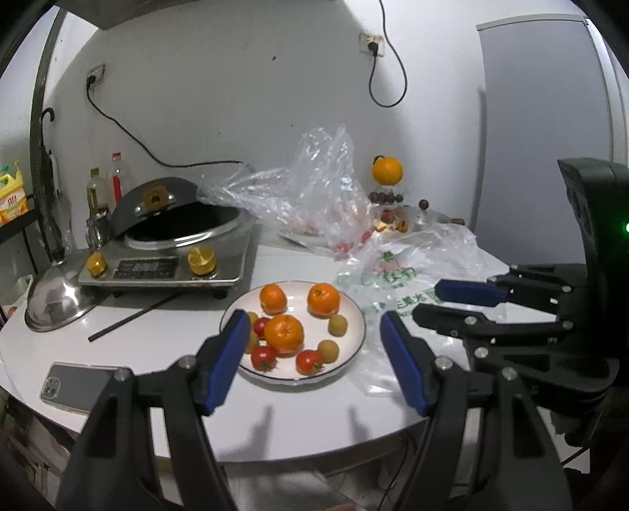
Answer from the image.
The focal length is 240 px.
what is distance of the dark rod @ (131, 318) to the camera
Measure in millimetres. Approximately 297 mm.
closer one? the induction cooker @ (168, 258) / the white counter @ (168, 342) The white counter.
Would the point at (217, 448) be farther from the viewpoint than the point at (132, 247)? No.
